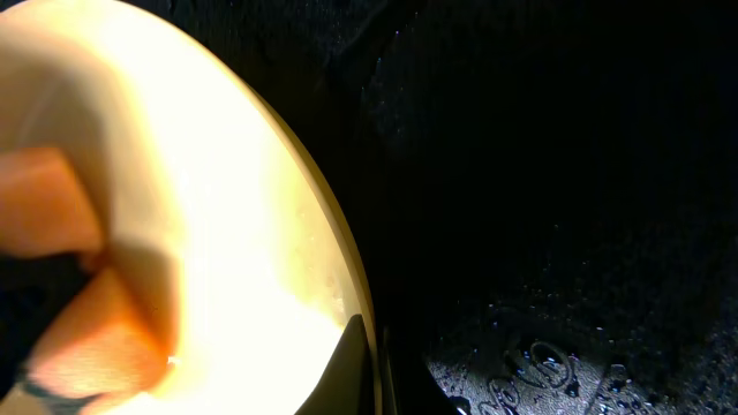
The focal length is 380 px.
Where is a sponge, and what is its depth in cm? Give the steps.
Location: (81, 311)
Edge pixels: (60, 314), (142, 389)
Apparent span = √((142 - 60)² + (389 - 314)²) = 111 px
Real span ≈ 3.7 cm
Depth = focal length · real span / apparent span = 380 · 3.7 / 111 = 12.7 cm
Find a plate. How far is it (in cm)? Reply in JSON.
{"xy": [232, 196], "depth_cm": 11.2}
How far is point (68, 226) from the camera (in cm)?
12.5
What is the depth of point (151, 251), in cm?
12.8
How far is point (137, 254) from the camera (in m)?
0.130
